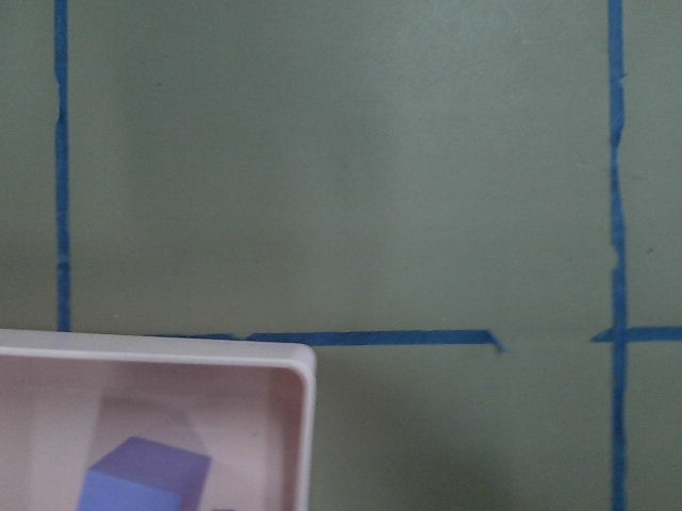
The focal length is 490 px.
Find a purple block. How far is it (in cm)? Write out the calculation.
Position in the image: (145, 474)
Edges: (86, 474), (206, 474)
Span in pixels = 206 - 86 = 120 px
Actual span ≈ 7.6 cm
Distance from the camera = focal length × actual span / span in pixels = 490 × 7.6 / 120 = 31.0 cm
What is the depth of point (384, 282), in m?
0.352
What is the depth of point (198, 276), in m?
0.358
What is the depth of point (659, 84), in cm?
34.4
